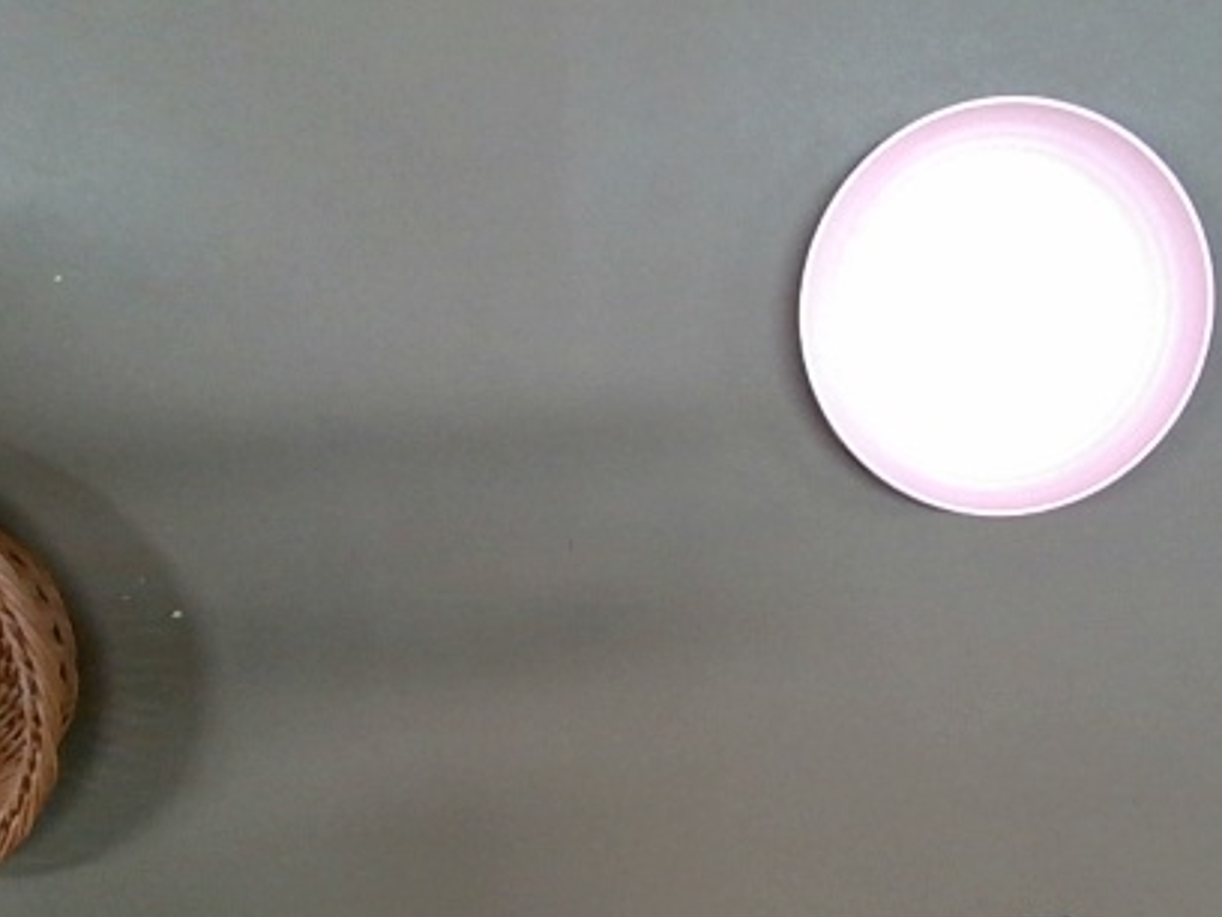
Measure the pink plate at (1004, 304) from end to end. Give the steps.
Physical span ≈ 19.9 cm
Edge pixels: (855, 457), (1156, 156)
Span in the image = sqrt((1156 - 855)^2 + (457 - 156)^2) = 426 px
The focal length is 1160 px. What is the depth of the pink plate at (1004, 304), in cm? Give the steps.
Distance from the camera = focal length * physical span / span in the image = 1160 * 19.9 / 426 = 54.2 cm
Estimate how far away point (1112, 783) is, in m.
0.63
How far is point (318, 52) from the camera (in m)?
0.56
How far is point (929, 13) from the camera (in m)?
0.55
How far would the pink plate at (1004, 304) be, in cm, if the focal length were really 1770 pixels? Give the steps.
Distance from the camera = focal length * physical span / span in the image = 1770 * 19.9 / 426 = 82.7 cm
